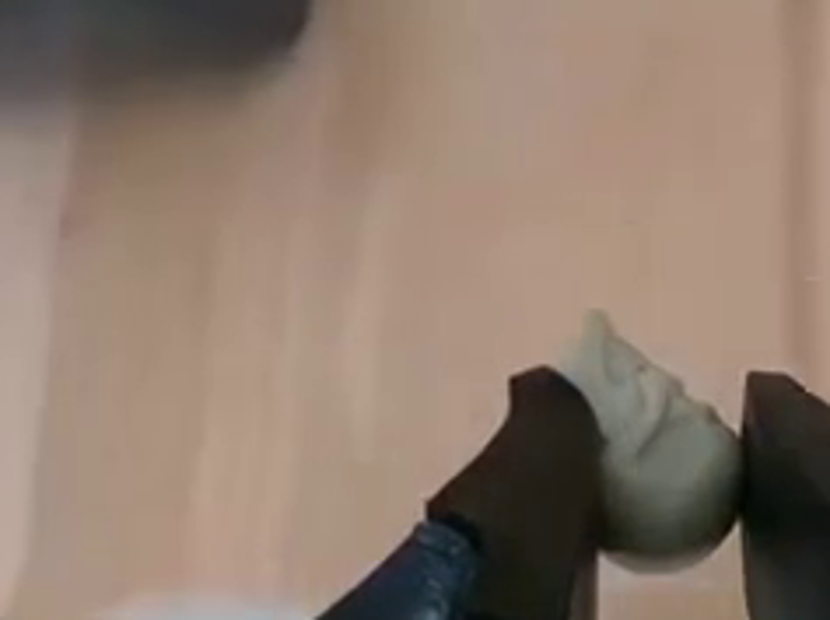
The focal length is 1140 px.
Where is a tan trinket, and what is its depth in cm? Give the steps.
Pixel: (663, 488)
Edge pixels: (630, 344), (691, 563)
Span in the image = sqrt((691 - 630)**2 + (563 - 344)**2) = 227 px
Real span ~ 2.0 cm
Depth = focal length * real span / span in the image = 1140 * 2.0 / 227 = 10.0 cm
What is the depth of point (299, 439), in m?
0.270
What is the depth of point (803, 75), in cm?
25.6
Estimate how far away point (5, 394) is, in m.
0.295
